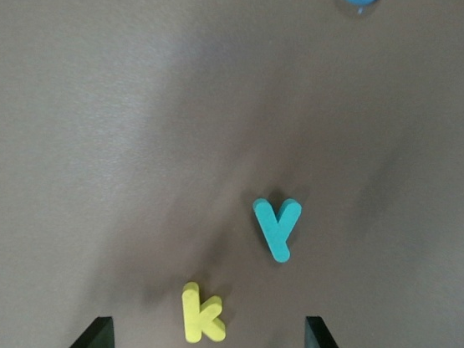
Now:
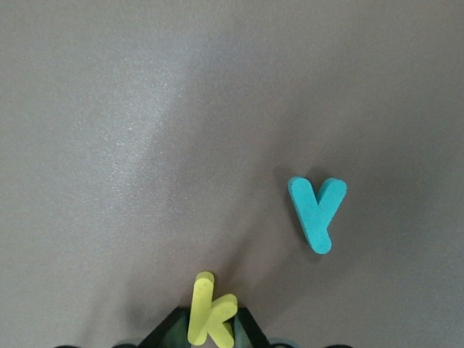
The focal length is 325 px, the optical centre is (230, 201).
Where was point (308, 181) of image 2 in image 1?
[269, 204]
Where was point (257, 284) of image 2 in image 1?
[230, 286]
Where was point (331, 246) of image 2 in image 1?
[289, 255]
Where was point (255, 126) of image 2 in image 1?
[224, 158]
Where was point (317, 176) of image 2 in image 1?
[277, 197]
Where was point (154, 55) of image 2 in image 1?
[133, 99]
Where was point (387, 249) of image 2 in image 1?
[337, 254]
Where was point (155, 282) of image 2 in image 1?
[144, 288]
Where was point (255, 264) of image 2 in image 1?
[228, 270]
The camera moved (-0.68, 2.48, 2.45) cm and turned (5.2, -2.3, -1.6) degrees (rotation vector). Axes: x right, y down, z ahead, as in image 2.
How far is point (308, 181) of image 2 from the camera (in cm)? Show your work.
Match in image 1: (269, 204)
Lens distortion: small
Corrected for the turn = (269, 204) rotated by (-5.2, 2.3, 1.6) degrees = (282, 235)
Parallax in y = 235 − 181 = 54 px
Pixels from centre = 235 − 201 = 34 px
Depth = (focal length × move down − pixels from centre × move ahead) / parallax = (325 × 2.48 − 34 × 2.45) / 54 = (806 − 83.3) / 54 = 722.7 / 54 = 13.4 cm
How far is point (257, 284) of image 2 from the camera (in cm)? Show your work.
Match in image 1: (230, 286)
Lens distortion: small
Corrected for the turn = (230, 286) rotated by (-5.2, 2.3, 1.6) degrees = (240, 319)
Parallax in y = 319 − 284 = 35 px
Pixels from centre = 319 − 201 = 118 px
Depth = (focal length × move down − pixels from centre × move ahead) / parallax = (325 × 2.48 − 118 × 2.45) / 35 = (806 − 289.1) / 35 = 516.9 / 35 = 14.8 cm
